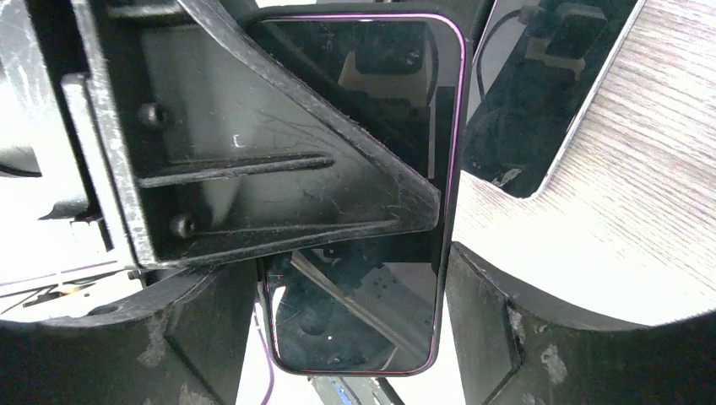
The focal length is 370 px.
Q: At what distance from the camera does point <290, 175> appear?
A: 102 mm.
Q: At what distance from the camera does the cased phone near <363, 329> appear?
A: 151 mm.
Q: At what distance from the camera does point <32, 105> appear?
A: 84 mm.
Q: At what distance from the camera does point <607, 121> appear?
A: 184 mm.
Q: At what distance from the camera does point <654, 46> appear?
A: 167 mm.
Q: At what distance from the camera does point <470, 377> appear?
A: 110 mm.
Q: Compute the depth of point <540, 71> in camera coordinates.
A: 197 mm.
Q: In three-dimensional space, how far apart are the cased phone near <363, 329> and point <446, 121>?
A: 90 mm.
